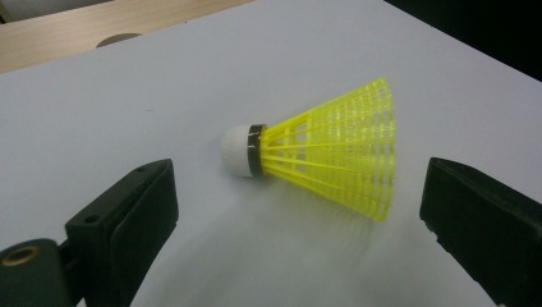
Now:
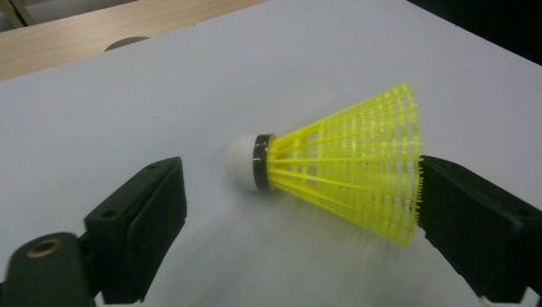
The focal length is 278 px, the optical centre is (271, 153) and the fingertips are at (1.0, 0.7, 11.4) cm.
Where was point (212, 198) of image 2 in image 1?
[209, 184]
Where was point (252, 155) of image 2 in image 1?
[247, 143]
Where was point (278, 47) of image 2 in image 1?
[266, 45]
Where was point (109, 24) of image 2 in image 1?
[99, 21]
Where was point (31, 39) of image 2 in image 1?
[19, 34]
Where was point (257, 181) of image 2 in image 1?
[251, 167]
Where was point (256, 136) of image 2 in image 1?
[249, 126]
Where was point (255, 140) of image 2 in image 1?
[248, 129]
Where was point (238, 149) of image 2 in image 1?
[233, 138]
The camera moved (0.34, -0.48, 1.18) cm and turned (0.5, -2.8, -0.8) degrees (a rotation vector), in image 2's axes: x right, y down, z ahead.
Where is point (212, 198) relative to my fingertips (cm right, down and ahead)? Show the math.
Same point in image 1: (209, 184)
Lens distortion: small
Corrected for the turn = (209, 184) rotated by (-0.5, 2.8, 0.8) degrees = (223, 185)
Parallax in y = 185 - 198 = -13 px
Pixels from centre = 185 - 153 = 32 px
Depth = (focal length × move down - pixels from centre × move ahead) / parallax = (278 × (-0.48) - 32 × 1.18) / (-13) = (-133.44 - 37.76) / (-13) = -171.2 / (-13) = 13.2 cm
Right of the camera = (x - centre x) × depth / focal length = (212 - 271) × 13.2 / 278 = -2.8 cm
Down from the camera = (y - centre y) × depth / focal length = (198 - 153) × 13.2 / 278 = 2.1 cm
Offset = (right, down, depth) - fingertips = (-2.8, 2.1, 13.2) - (1.0, 0.7, 11.4) = (-3.8, 1.4, 1.8) cm
Would closing now pinch that exact spot? no
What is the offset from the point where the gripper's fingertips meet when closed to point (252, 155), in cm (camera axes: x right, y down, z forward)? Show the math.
Same point in image 1: (247, 143)
Lens distortion: small
Corrected for the turn = (247, 143) rotated by (-0.5, 2.8, 0.8) degrees = (261, 145)
Parallax in y = 145 - 155 = -10 px
Pixels from centre = 145 - 153 = -8 px
Depth = (focal length × move down - pixels from centre × move ahead) / parallax = (278 × (-0.48) - (-8) × 1.18) / (-10) = (-133.44 - (-9.44)) / (-10) = -124 / (-10) = 12.4 cm
Right of the camera = (x - centre x) × depth / focal length = (252 - 271) × 12.4 / 278 = -0.8 cm
Down from the camera = (y - centre y) × depth / focal length = (155 - 153) × 12.4 / 278 = 0.1 cm
Offset = (right, down, depth) - fingertips = (-0.8, 0.1, 12.4) - (1.0, 0.7, 11.4) = (-1.8, -0.6, 1.0) cm
Would closing now pinch that exact spot? maybe
